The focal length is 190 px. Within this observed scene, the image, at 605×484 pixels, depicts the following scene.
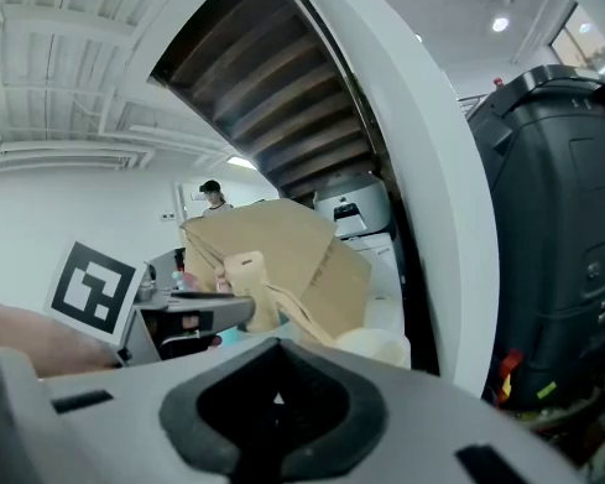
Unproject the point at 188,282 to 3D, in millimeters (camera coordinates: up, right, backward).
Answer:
(-81, -226, -327)

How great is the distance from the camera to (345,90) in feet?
4.269

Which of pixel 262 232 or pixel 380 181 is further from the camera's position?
pixel 380 181

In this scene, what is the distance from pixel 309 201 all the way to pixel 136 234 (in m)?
2.362

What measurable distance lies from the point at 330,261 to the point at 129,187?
277.9 cm

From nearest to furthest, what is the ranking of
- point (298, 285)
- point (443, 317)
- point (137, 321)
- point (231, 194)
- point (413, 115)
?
point (137, 321) → point (298, 285) → point (413, 115) → point (443, 317) → point (231, 194)

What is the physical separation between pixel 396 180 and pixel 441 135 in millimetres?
1887

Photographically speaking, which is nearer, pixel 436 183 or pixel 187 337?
pixel 187 337

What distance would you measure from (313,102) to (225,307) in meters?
1.909

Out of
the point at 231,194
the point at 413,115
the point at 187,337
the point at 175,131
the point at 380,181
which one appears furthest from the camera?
the point at 231,194

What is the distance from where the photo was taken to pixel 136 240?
1.852 m

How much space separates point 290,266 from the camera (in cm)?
36.5

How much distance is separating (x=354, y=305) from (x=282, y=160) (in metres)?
1.955

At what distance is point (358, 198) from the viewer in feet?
3.849

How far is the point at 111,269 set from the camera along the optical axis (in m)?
0.094

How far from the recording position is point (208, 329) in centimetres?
14.9

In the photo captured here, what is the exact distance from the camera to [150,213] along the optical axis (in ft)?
6.691

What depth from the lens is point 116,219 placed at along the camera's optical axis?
166.3 centimetres

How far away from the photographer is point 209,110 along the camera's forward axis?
4.864ft

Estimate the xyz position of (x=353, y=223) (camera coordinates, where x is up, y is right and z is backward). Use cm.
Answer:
(12.2, 33.2, -120.8)

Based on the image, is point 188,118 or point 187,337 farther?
point 188,118

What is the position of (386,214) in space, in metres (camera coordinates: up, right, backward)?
(0.178, 0.548, -1.172)

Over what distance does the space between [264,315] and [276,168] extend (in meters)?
2.195
